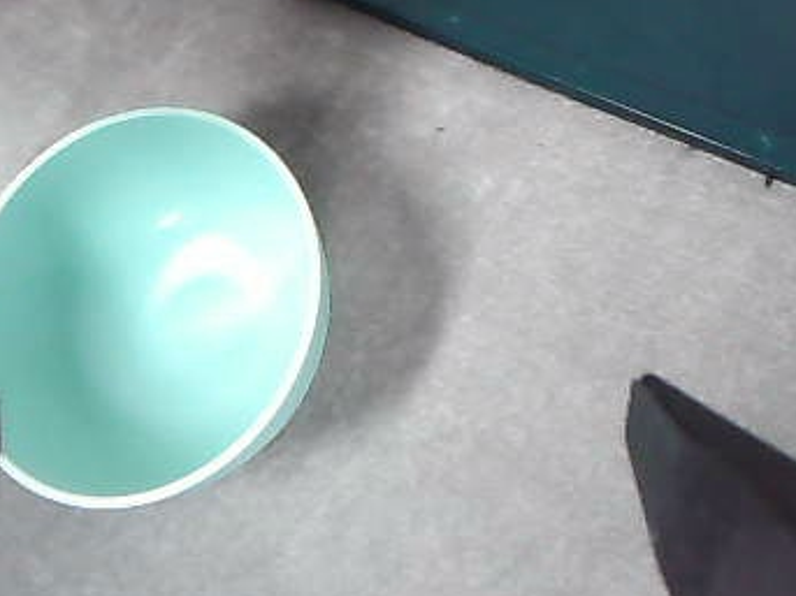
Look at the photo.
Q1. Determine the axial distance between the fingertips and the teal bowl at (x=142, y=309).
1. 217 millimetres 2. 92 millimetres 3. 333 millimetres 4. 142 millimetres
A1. 1

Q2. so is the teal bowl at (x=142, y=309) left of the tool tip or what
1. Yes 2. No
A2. 1

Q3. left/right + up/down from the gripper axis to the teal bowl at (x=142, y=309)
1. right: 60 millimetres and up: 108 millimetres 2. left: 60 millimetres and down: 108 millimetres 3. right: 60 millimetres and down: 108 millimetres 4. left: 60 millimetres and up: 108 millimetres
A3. 2

